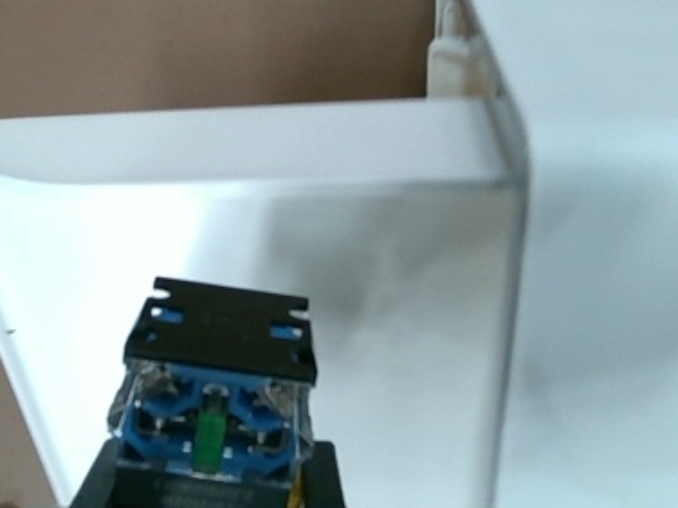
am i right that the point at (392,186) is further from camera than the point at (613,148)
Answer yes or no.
yes
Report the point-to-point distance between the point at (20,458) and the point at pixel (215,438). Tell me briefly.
About 62.1 centimetres, straight-line.
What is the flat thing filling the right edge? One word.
Panel
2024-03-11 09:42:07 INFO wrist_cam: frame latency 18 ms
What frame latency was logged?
The logged frame latency was 18 ms.
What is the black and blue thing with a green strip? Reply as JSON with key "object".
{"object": "gripper"}
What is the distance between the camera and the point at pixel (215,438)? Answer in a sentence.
I'd estimate 12.4 centimetres.
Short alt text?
Mechanical device near white surfaces
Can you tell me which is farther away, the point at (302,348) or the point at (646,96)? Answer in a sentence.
It would be the point at (646,96).
